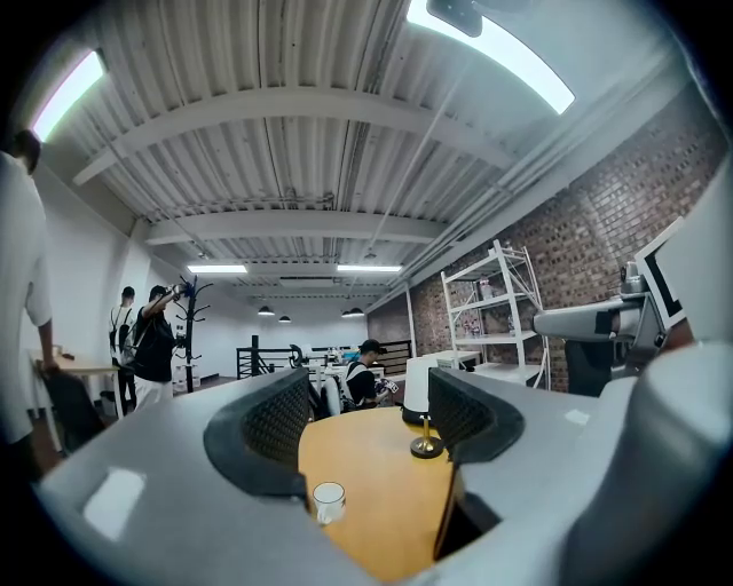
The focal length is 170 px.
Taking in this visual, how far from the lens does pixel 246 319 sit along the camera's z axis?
4314mm

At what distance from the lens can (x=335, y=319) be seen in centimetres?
494.0

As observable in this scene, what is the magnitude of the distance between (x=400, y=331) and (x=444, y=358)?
2.70m

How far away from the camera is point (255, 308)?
4475 mm

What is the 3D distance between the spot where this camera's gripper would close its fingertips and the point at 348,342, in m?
5.07

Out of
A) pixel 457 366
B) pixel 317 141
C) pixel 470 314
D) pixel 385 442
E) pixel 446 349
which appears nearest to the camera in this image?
pixel 385 442

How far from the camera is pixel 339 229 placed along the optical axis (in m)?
2.23

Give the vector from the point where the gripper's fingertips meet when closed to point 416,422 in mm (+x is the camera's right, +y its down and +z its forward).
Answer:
(228, 606, 592)

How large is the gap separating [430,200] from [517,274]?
1.50 m

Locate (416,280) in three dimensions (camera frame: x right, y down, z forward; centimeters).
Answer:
(118.9, -19.0, 415.3)

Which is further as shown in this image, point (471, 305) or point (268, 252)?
point (268, 252)

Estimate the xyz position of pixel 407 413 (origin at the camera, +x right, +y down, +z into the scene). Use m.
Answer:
(0.201, 0.646, 0.763)

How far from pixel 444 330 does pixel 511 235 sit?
2041 millimetres

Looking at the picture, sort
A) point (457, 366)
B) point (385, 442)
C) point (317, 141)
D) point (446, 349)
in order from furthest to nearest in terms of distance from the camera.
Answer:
1. point (446, 349)
2. point (457, 366)
3. point (317, 141)
4. point (385, 442)

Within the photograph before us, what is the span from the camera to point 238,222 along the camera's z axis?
1951 millimetres

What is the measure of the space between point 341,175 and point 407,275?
2.85 metres

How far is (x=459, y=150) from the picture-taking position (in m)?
1.40

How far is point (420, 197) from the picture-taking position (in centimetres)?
213.5

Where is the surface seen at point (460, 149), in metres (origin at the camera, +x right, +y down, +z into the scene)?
(0.799, -1.203, 1.135)

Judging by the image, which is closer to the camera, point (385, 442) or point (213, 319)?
point (385, 442)

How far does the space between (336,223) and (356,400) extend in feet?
6.82

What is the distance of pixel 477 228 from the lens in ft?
7.60

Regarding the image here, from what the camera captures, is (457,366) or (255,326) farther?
(255,326)

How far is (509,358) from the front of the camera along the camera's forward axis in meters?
1.74

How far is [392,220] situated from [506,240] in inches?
63.12

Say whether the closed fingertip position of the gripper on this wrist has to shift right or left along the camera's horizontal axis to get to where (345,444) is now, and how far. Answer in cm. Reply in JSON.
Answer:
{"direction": "left", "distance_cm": 10.4}

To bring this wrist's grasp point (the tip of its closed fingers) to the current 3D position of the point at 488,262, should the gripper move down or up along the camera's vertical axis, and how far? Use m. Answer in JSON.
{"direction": "up", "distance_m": 0.325}
